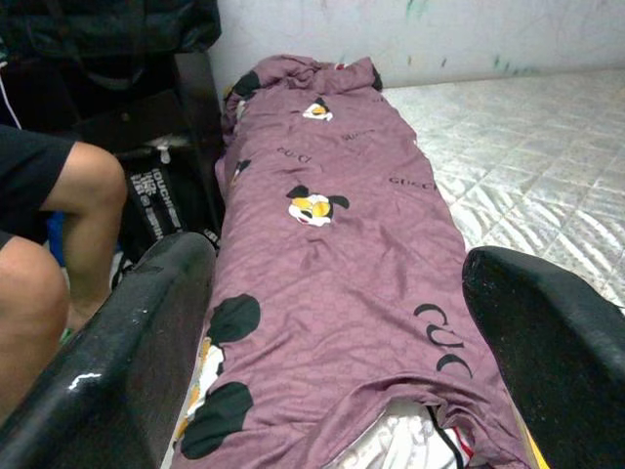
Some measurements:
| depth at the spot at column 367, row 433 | 38 cm |
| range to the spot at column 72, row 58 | 89 cm |
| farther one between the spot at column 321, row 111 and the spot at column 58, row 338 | The spot at column 321, row 111 |
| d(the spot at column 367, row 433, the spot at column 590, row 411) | 35 cm |
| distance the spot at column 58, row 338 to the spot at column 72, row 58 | 64 cm |
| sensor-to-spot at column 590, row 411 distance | 6 cm |
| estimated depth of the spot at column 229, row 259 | 70 cm |
